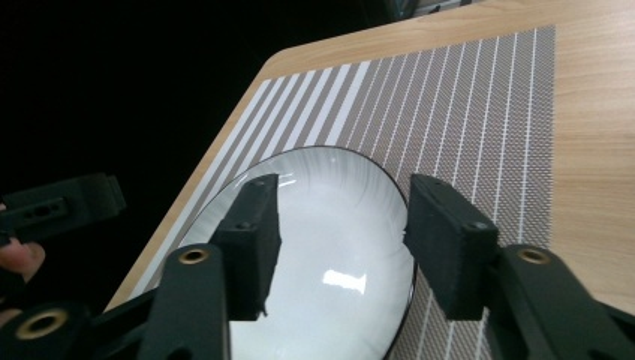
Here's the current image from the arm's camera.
I'm trying to figure out how much farther back the point at 499,81 is than the point at 65,338. Any idea, in mm? A rough figure will do. Reply in plain English. -> Around 187 millimetres, I think.
I'm trying to figure out how much farther back the point at 408,57 is than the point at 48,227. Any idea, in mm? A rough figure will do. Reply in plain English. -> Around 155 millimetres, I think.
I'm trying to figure out how much farther back the point at 243,65 is than the point at 316,200. Any idea, in mm? A rough figure will do. Reply in plain English. -> Around 657 millimetres, I think.
